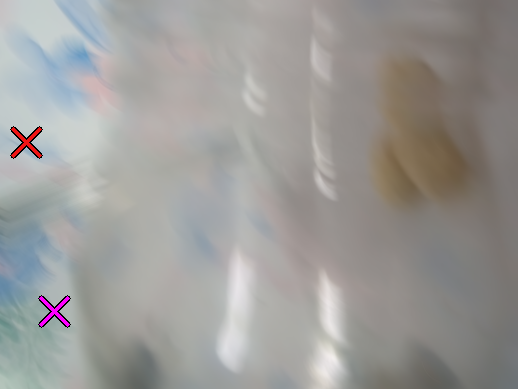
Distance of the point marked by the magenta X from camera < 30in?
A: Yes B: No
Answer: A
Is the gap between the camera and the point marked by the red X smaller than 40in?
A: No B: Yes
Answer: B
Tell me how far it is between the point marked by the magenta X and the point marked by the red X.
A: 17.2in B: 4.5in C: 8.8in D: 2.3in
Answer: C
